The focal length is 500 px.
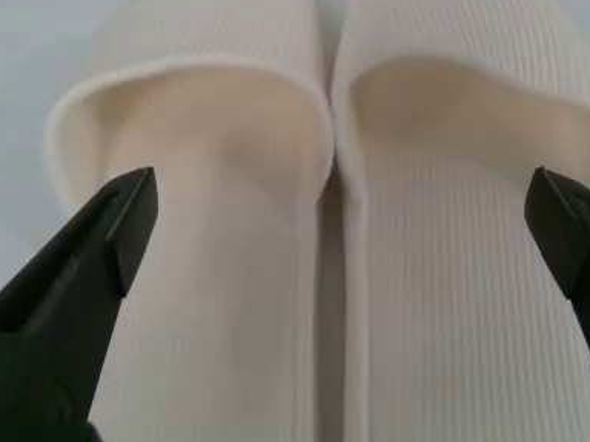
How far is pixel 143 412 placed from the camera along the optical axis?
0.725ft

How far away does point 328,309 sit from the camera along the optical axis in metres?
0.238

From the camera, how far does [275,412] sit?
0.715 feet

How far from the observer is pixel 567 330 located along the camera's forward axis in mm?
210

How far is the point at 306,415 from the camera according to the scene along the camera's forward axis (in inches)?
8.61

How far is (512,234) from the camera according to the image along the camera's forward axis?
20.9 centimetres

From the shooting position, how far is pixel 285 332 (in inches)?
9.02

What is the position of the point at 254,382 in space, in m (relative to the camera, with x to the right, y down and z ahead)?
(-0.017, 0.070, 0.220)

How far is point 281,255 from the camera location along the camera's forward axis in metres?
0.239

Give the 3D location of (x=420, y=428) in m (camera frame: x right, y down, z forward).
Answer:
(0.050, 0.084, 0.201)

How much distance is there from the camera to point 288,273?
239 millimetres
